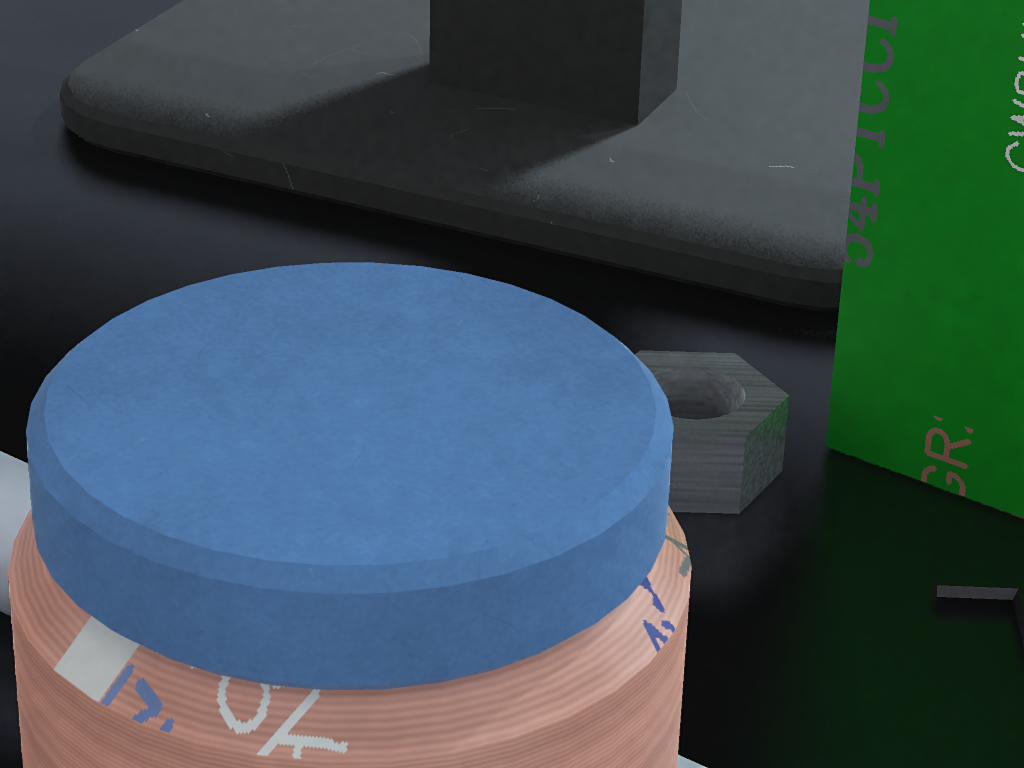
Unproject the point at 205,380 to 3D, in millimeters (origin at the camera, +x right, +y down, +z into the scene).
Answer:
(-34, 0, 292)

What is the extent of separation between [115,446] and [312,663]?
0.112 ft

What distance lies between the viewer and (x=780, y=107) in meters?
0.64

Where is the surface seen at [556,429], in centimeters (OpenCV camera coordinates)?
(0.5, 0.5, 28.4)

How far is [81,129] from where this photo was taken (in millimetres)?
632

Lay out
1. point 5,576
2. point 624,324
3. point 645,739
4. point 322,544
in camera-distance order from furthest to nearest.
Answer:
point 624,324, point 5,576, point 645,739, point 322,544

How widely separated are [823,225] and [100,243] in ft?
0.52

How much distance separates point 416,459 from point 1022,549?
0.24 metres

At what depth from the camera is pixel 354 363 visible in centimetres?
29.6

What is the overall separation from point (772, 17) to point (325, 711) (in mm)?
452

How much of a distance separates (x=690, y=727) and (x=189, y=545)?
0.19 metres

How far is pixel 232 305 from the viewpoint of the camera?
307 mm

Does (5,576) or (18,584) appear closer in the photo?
(18,584)

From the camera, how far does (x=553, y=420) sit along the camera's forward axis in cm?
28.6

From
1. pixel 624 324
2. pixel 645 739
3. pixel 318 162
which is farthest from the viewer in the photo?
pixel 318 162

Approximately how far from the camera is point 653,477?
279 millimetres

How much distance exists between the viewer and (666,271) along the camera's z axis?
577 millimetres

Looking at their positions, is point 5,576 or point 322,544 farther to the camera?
point 5,576

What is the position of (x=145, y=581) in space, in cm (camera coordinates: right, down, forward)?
(-3.7, 2.0, 26.5)

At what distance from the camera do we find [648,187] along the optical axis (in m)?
0.60

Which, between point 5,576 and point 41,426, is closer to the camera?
point 41,426

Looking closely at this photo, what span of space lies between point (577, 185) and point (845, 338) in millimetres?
111

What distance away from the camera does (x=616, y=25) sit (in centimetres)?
61.9
